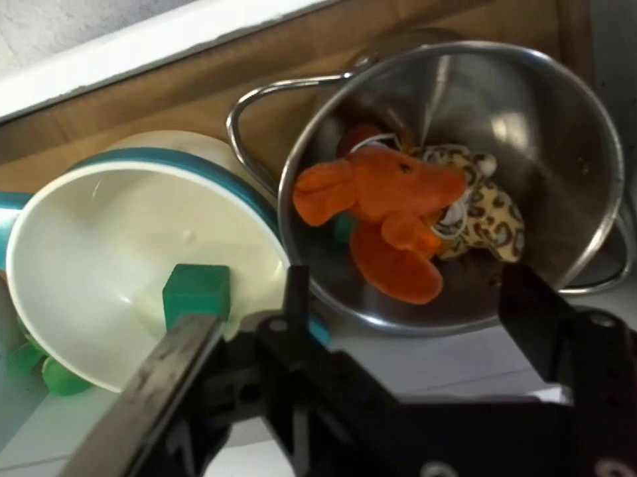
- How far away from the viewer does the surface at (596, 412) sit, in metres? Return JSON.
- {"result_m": 0.079}
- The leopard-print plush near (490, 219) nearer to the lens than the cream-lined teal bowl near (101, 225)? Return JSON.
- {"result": true}
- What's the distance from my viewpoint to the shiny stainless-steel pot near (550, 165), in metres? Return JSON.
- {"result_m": 0.205}
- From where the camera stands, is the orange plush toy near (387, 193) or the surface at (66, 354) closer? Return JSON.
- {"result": "orange plush toy near (387, 193)"}
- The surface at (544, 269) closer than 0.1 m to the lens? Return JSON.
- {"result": false}
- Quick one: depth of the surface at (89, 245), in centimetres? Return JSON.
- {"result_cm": 25.2}
